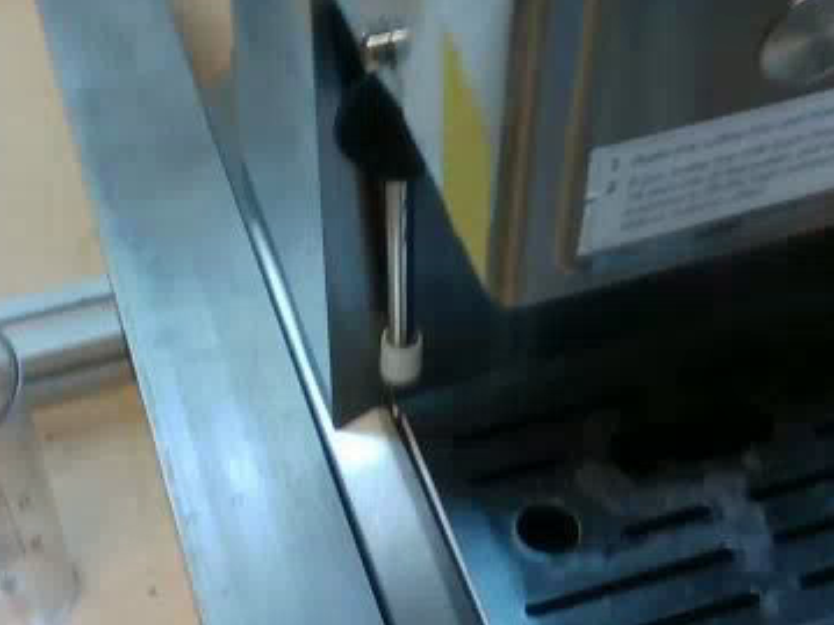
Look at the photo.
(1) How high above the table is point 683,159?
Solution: 257 millimetres
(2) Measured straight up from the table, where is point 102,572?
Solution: 0 millimetres
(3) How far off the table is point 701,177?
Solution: 251 millimetres
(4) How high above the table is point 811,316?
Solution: 55 millimetres
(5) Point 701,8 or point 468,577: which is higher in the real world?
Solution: Point 701,8
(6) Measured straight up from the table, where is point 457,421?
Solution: 57 millimetres
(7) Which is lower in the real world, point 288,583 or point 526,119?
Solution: Point 288,583
